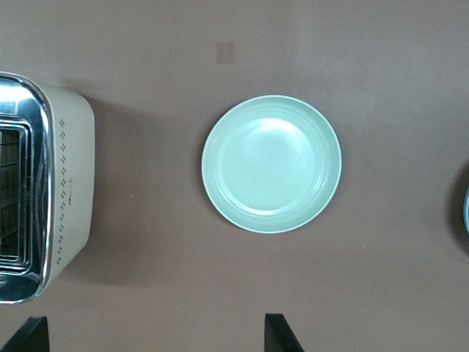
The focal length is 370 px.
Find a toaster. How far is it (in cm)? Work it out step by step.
Pixel: (26, 132)
Opposite edges: (0, 72), (0, 302)
Size in pixels = 302 - 72 = 230 px
Physical size ~ 24.5 cm
Depth = focal length * physical size / size in pixels = 370 * 24.5 / 230 = 39.4 cm
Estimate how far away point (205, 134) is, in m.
0.542
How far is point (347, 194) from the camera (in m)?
0.549
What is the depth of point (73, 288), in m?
0.585
